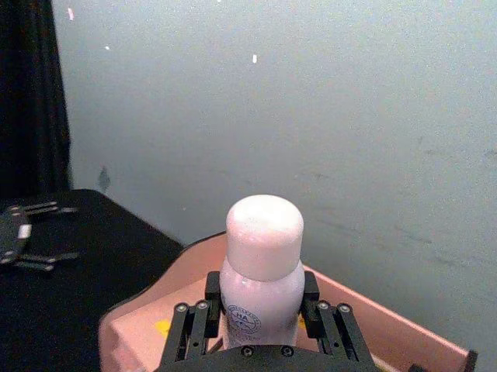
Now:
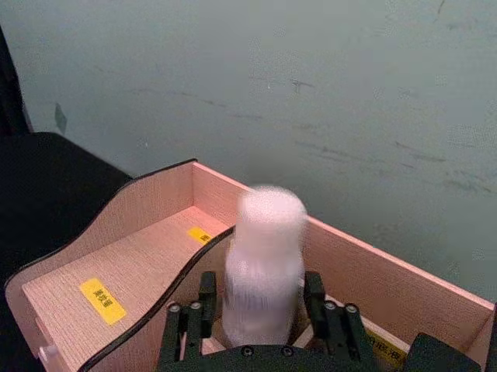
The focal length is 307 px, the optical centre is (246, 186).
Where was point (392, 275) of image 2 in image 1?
[394, 327]
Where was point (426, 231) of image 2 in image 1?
[420, 296]
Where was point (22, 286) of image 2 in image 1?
[112, 321]
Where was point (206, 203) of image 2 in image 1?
hidden
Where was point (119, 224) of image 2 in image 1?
[180, 277]
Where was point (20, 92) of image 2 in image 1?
[69, 154]
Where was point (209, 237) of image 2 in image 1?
hidden
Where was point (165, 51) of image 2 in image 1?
[213, 140]
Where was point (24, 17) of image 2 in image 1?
[90, 99]
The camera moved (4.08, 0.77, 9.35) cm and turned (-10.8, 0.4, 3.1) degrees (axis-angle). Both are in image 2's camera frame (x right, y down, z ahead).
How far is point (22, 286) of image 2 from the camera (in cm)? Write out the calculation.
Match in image 1: (112, 321)
Lens distortion: small
Without the rotation = (112, 321) rotated by (10.8, -0.4, -3.1) degrees = (124, 263)
Shift in x = 124 - 22 = 102 px
Pixels from centre = 124 - 246 = -122 px
Depth = (focal length × move right - pixels from centre × move ahead) / shift = (307 × 4.08 - (-122) × 9.35) / 102 = (1252.56 - (-1140.7)) / 102 = 2393.26 / 102 = 23.5 cm
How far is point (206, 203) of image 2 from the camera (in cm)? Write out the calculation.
Match in image 1: hidden, so can't triangulate
Estimated depth ≈ 32.9 cm
